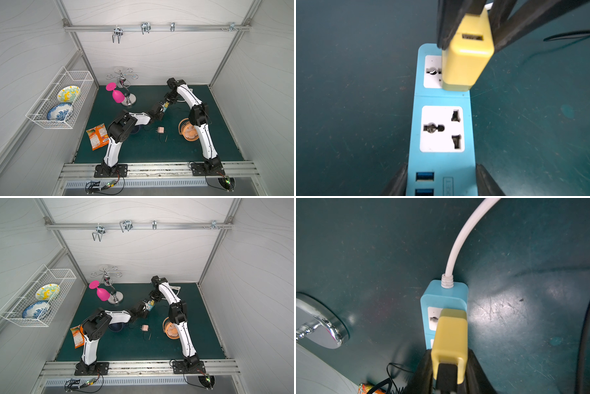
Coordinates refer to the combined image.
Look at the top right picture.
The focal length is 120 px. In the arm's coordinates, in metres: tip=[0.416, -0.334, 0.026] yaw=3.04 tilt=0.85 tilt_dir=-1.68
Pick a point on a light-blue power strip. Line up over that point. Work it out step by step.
Light-blue power strip: at (442, 162)
Spot straight below the gripper: (443, 171)
Gap right in the image ≈ -0.001 m
Gap up in the image ≈ 0.008 m
Image right, in the arm's axes = (cos(yaw), sin(yaw)) = (cos(3.04), sin(3.04)) = (-0.995, 0.101)
Image up, in the arm's axes = (-sin(yaw), cos(yaw)) = (-0.101, -0.995)
Move = gap right × image right + gap up × image up = -0.001 × (-0.995, 0.101) + 0.008 × (-0.101, -0.995) = (0.000, -0.008) m
Target = tip + move = (0.416, -0.334) + (0.000, -0.008) = (0.416, -0.342) m
Length of the move = √(0.000² + (-0.008)²) = 0.008 m
Lined up already (within 0.02 m)? 0.008 < 0.02, so yes
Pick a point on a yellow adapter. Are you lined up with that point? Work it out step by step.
Yellow adapter: at (465, 64)
Spot straight below the gripper: (443, 171)
Gap right in the image ≈ 0.014 m
Gap up in the image ≈ 0.060 m
Image right, in the arm's axes = (cos(yaw), sin(yaw)) = (cos(3.04), sin(3.04)) = (-0.995, 0.101)
Image up, in the arm's axes = (-sin(yaw), cos(yaw)) = (-0.101, -0.995)
Move = gap right × image right + gap up × image up = 0.014 × (-0.995, 0.101) + 0.060 × (-0.101, -0.995) = (-0.020, -0.058) m
Target = tip + move = (0.416, -0.334) + (-0.020, -0.058) = (0.396, -0.392) m
Length of the move = √((-0.020)² + (-0.058)²) = 0.061 m
Lined up (within 0.02 m)? 0.061 ≥ 0.02, so no
